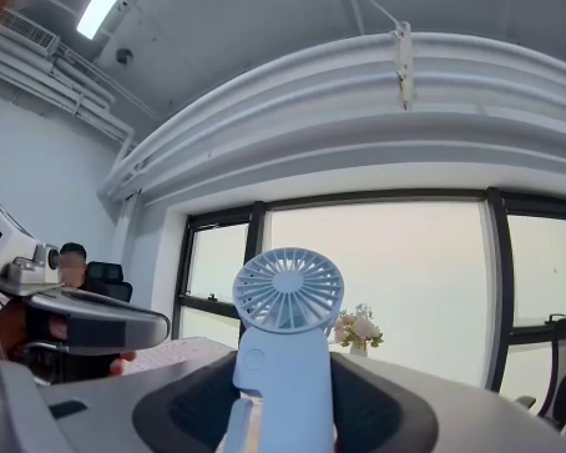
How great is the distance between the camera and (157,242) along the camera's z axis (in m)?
1.678

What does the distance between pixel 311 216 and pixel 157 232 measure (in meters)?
1.528

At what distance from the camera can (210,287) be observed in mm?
1627

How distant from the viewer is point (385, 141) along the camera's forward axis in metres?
0.969

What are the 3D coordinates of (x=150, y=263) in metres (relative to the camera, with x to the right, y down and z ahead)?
(-1.337, 0.331, 1.640)

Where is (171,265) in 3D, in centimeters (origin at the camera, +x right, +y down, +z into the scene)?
(-113.7, 36.0, 172.3)

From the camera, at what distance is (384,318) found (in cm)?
95.3

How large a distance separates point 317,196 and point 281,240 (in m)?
0.429

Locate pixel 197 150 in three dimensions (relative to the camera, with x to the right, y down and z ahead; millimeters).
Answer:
(-597, -553, 1265)

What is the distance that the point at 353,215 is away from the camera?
4.161 feet

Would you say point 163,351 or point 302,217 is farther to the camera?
point 302,217

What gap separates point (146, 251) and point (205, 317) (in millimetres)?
968

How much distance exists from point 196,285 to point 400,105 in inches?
82.10

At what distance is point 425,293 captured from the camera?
0.897m

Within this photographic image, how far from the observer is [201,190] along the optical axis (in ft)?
5.191

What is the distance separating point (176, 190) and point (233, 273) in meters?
1.049

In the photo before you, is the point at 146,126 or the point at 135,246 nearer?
the point at 135,246

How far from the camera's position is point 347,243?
1.221 metres

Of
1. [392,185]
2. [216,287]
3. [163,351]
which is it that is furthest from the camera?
[216,287]

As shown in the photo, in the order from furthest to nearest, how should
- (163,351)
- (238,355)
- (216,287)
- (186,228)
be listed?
(186,228) > (216,287) > (163,351) > (238,355)

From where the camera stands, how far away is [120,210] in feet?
6.721

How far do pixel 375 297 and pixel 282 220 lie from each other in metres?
0.896
